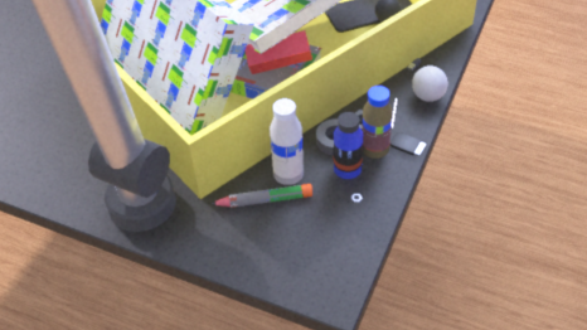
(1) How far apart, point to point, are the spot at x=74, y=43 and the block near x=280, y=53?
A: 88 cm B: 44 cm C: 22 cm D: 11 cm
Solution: B
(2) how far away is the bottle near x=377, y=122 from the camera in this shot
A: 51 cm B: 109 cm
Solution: B
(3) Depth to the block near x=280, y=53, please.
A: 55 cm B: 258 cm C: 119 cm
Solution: C
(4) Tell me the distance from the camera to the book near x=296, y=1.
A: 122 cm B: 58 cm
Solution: A
